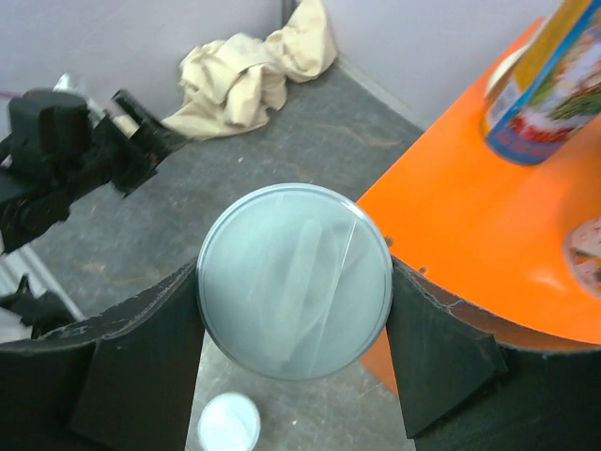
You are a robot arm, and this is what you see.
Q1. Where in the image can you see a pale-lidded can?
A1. (294, 283)

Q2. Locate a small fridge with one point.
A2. no small fridge visible

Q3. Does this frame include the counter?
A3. yes

